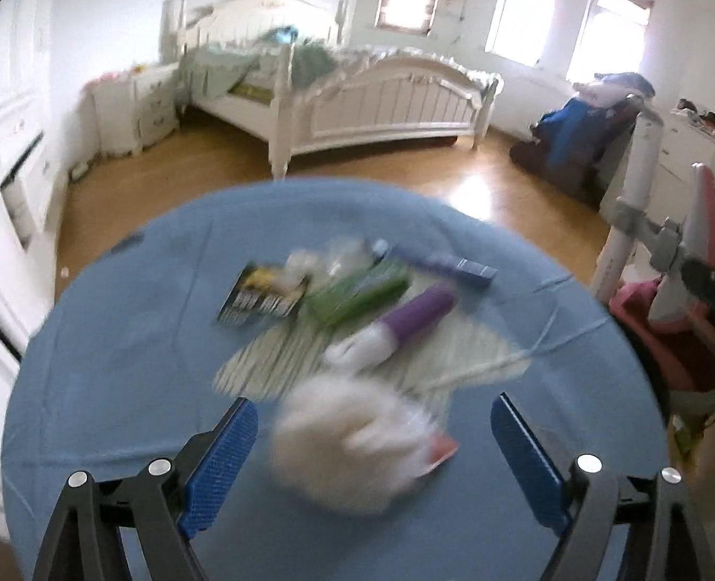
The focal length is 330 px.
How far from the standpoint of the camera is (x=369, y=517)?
141 millimetres

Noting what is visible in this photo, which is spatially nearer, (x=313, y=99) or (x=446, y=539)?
(x=446, y=539)

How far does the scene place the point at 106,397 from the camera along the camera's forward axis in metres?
0.16

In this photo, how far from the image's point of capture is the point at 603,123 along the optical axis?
69.12 inches

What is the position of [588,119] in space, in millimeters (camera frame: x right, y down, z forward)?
(1756, -1378, 1802)

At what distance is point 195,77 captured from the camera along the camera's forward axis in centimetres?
200.2

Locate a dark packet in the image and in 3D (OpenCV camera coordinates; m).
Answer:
(263, 298), at (-0.072, 0.006, 0.243)

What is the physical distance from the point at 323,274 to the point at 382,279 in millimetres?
52

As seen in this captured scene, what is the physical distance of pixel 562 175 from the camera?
2.18m

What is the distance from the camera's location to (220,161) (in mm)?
1747

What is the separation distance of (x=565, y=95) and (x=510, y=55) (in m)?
0.83

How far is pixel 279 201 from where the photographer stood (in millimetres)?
333

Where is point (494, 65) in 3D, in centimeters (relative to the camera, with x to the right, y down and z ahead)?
(149.6, -260.1, 280.2)

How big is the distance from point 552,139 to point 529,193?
2.168ft

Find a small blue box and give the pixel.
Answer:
(455, 267)

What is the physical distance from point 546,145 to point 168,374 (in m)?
2.92

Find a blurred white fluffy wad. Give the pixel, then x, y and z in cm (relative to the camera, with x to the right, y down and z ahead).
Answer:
(350, 451), at (-0.4, 6.7, 12.5)

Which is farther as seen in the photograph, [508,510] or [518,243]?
[518,243]

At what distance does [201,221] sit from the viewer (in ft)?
0.96

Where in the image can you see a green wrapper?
(360, 293)

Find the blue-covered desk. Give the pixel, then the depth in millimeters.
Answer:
[118, 383], 169 millimeters

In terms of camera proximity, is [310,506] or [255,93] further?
[255,93]
